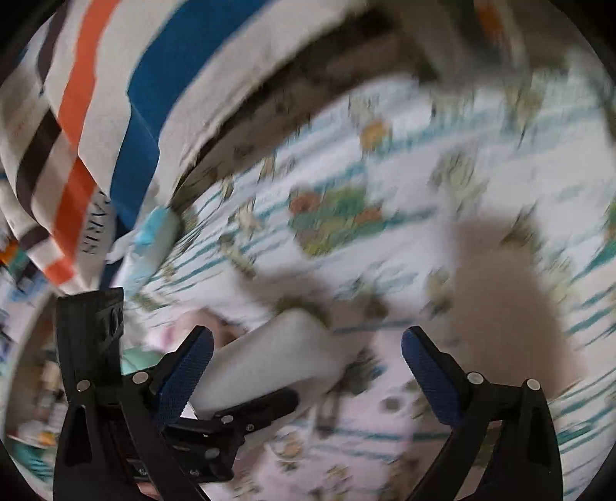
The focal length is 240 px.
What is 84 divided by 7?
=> 84 divided by 7 is 12.
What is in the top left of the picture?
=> It's a fabric item with bold stripes and some lettering on it.
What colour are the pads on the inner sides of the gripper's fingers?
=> The pads are dark blue.
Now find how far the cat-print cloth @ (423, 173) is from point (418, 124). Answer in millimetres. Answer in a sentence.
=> As the crow flies, point (418, 124) to the cat-print cloth @ (423, 173) is 33 millimeters.
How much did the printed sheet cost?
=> I can't tell what the sheet cost from a photo.
